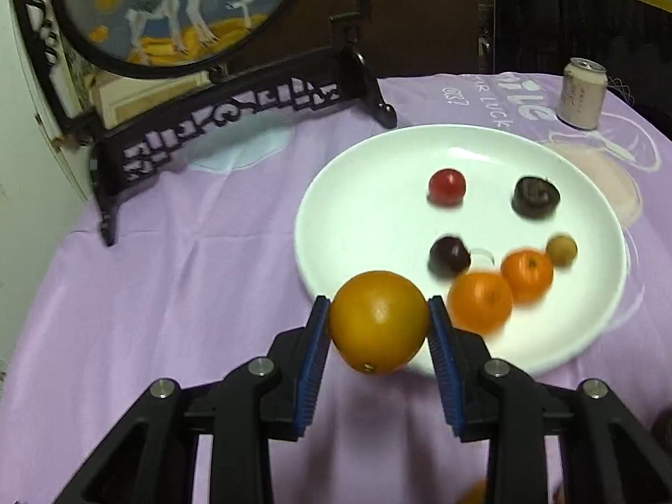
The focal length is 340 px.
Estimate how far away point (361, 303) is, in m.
0.106
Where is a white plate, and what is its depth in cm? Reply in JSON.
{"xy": [356, 178], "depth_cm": 29.8}
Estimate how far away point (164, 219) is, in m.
0.311
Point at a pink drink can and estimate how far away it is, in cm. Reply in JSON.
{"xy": [582, 94], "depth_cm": 36.0}
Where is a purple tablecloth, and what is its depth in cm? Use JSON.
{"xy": [159, 282], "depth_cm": 24.9}
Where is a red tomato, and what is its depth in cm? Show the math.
Location: (447, 186)
Opposite edges: (447, 168), (447, 208)
Apparent span = 208 - 168 = 40 px
Real span ≈ 3.3 cm
Distance from the camera = focal length * real span / apparent span = 340 * 3.3 / 40 = 28.1 cm
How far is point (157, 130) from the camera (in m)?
0.326
